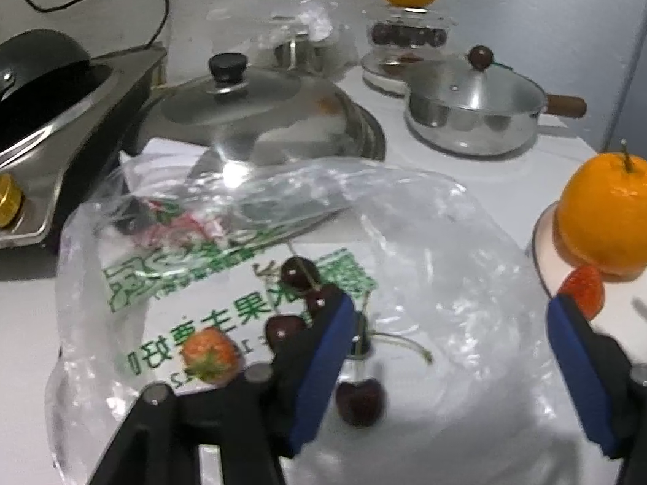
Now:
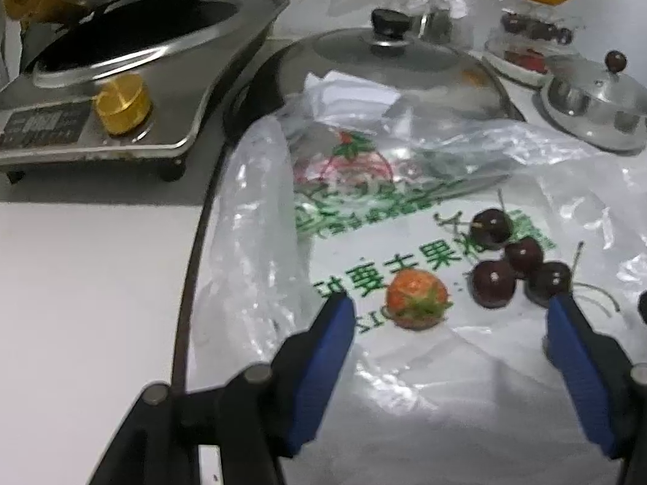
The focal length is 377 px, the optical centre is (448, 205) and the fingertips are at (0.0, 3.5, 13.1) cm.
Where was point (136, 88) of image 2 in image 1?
[6, 186]
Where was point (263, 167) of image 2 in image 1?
[77, 252]
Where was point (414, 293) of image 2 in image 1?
[195, 356]
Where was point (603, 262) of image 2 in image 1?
[422, 302]
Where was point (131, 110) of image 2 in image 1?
[6, 205]
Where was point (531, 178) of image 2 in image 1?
[354, 214]
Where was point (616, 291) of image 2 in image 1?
[436, 335]
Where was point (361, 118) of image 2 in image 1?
[169, 185]
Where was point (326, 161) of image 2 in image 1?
[154, 226]
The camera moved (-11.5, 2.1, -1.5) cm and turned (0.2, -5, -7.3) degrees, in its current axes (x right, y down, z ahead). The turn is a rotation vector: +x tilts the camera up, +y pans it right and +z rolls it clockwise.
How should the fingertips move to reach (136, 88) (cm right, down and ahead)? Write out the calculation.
Same point in image 1: (6, 186)
Lens distortion: too large to triangulate
Depth ≈ 16.8 cm
Right of the camera ≈ -19.7 cm
Down from the camera ≈ -7.4 cm
Offset = (right, down, depth) - fingertips = (-19.7, -7.4, 16.8) - (0.0, 3.5, 13.1) = (-19.7, -10.9, 3.7) cm
Is that point where the fingertips would close? no
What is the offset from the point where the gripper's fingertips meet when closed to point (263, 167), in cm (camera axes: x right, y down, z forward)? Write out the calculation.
Same point in image 1: (77, 252)
Lens distortion: too large to triangulate
Depth ≈ 16.5 cm
Right of the camera ≈ -8.9 cm
Down from the camera ≈ -1.8 cm
Offset = (right, down, depth) - fingertips = (-8.9, -1.8, 16.5) - (0.0, 3.5, 13.1) = (-8.9, -5.3, 3.4) cm
Is that point where the fingertips would close? no
